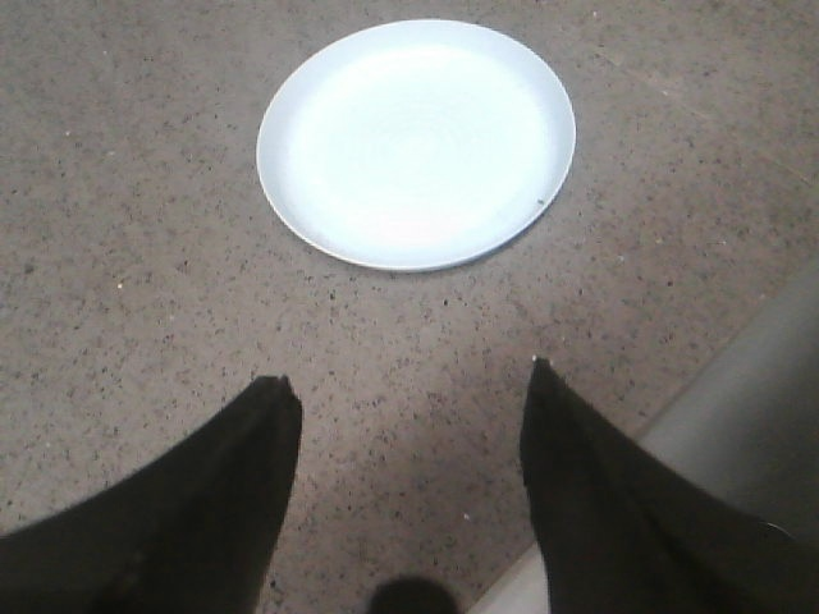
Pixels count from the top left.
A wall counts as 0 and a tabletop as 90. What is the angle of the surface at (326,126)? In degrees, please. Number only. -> 83
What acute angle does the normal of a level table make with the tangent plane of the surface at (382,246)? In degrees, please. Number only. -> 70
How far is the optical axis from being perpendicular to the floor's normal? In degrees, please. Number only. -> 64
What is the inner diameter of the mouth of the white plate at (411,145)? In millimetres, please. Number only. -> 172
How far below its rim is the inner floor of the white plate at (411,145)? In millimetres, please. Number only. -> 15
